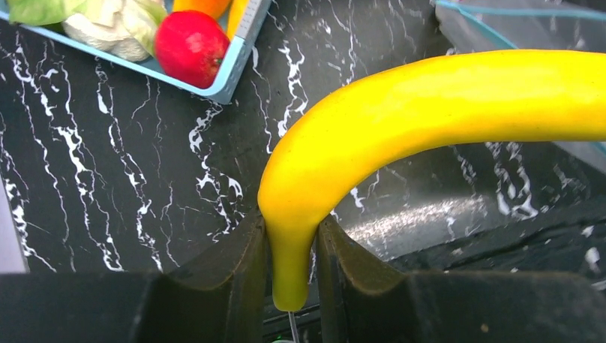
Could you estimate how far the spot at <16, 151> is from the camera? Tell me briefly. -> The spot at <16, 151> is at a depth of 39.4 centimetres.
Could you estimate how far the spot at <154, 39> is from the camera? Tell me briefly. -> The spot at <154, 39> is at a depth of 33.8 centimetres.
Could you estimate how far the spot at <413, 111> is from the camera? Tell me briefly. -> The spot at <413, 111> is at a depth of 10.2 centimetres.
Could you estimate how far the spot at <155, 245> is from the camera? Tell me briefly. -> The spot at <155, 245> is at a depth of 38.8 centimetres.
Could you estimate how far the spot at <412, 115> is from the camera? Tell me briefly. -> The spot at <412, 115> is at a depth of 10.3 centimetres.
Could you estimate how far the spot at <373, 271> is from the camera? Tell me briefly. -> The spot at <373, 271> is at a depth of 7.6 centimetres.
